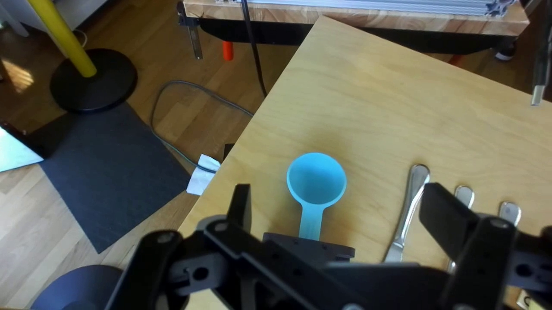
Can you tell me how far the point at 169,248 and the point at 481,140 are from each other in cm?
47.9

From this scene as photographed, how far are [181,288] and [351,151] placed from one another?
0.35 m

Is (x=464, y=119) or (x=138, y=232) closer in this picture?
(x=464, y=119)

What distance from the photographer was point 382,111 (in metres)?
0.46

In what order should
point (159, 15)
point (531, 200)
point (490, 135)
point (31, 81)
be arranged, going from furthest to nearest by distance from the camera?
1. point (159, 15)
2. point (31, 81)
3. point (490, 135)
4. point (531, 200)

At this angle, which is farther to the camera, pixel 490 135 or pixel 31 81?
pixel 31 81

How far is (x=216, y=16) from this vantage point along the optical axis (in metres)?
0.56

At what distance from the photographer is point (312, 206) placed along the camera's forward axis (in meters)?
0.35

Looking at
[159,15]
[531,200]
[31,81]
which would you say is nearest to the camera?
[531,200]

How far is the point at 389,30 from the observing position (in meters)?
0.58

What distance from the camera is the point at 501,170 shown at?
1.409 feet

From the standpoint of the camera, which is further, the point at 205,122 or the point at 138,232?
the point at 205,122

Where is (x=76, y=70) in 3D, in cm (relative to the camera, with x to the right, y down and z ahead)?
(-85.3, -36.7, 134.2)

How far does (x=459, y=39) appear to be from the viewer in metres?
0.59

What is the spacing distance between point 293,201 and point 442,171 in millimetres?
207

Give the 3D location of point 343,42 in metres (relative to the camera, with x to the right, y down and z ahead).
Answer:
(0.107, -0.189, 0.522)

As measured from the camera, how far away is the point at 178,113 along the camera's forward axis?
132.0 centimetres

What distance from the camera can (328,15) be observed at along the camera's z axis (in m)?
0.56

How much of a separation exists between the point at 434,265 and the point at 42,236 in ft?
4.09

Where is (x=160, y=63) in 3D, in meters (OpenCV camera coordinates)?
(-0.537, -0.429, 1.440)

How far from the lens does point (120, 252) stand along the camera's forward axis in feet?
3.55

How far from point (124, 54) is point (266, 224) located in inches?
54.68

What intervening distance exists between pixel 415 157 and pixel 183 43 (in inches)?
53.32
